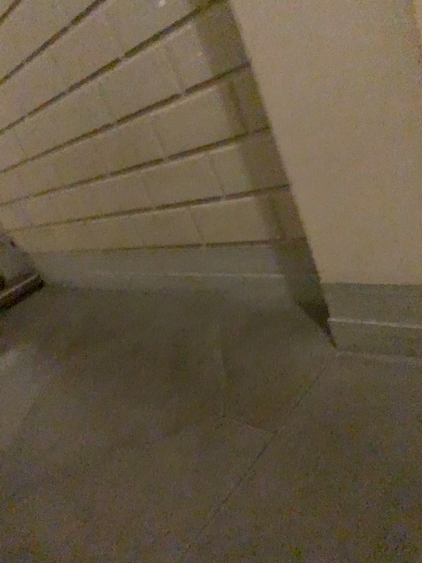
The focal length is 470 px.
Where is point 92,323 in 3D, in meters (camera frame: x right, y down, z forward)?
(-0.88, 0.36, 3.50)

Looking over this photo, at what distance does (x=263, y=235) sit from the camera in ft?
8.13

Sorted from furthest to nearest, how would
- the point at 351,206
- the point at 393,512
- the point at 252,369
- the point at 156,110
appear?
the point at 156,110
the point at 252,369
the point at 351,206
the point at 393,512

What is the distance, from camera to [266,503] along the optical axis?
1.48m

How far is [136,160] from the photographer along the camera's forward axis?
9.31 ft

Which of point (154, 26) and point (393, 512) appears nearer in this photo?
point (393, 512)

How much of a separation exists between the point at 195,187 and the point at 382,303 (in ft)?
4.23

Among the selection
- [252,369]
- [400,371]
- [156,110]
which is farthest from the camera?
[156,110]

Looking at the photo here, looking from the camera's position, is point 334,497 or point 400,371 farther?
point 400,371

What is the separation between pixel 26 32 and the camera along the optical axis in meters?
2.86

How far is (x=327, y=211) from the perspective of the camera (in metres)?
1.70

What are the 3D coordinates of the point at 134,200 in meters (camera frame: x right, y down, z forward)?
(-0.50, -0.49, 3.07)

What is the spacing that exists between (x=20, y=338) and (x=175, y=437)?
2340 millimetres

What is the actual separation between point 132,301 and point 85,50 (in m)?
1.75

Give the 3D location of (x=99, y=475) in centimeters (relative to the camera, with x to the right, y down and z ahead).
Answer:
(-45, 82, 191)

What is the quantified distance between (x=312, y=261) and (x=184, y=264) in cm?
127

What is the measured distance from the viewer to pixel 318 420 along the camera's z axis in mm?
1709

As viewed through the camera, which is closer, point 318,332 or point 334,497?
point 334,497

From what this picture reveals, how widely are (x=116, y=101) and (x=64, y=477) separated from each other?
1964 mm

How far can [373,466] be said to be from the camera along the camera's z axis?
1.44 m

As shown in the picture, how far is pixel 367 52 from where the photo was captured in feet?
4.37

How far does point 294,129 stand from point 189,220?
4.23ft

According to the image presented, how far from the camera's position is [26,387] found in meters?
2.95
